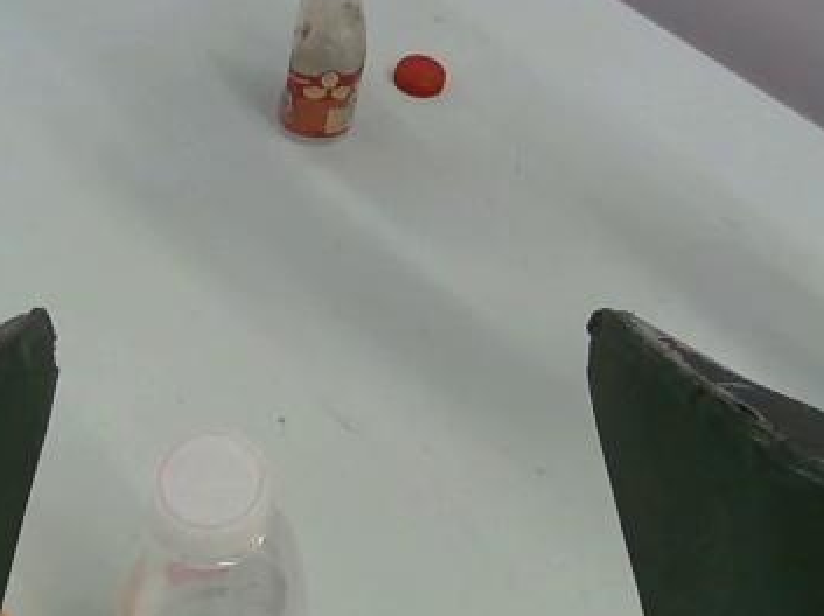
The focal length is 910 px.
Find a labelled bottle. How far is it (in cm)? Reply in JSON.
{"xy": [330, 43], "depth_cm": 59.3}
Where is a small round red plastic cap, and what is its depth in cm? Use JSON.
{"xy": [419, 75], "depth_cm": 70.9}
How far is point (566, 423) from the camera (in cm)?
53.0
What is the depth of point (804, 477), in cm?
8.1
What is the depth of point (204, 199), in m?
0.605
